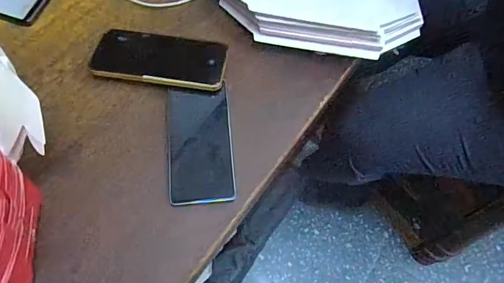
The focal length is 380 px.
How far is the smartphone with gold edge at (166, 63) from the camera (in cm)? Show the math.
Opposite edges: (94, 50), (225, 67)
Physical size across the view ≈ 17.3 cm
Size in pixels = sqrt((225 - 94)^2 + (67 - 50)^2) = 132 px
Distance = focal length * physical size / size in pixels = 380 * 17.3 / 132 = 49.8 cm
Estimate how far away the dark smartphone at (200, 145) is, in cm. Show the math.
Opposite edges: (197, 91), (203, 203)
Physical size across the view ≈ 13.7 cm
Size in pixels = sqrt((203 - 197)^2 + (203 - 91)^2) = 112 px
Distance = focal length * physical size / size in pixels = 380 * 13.7 / 112 = 46.5 cm
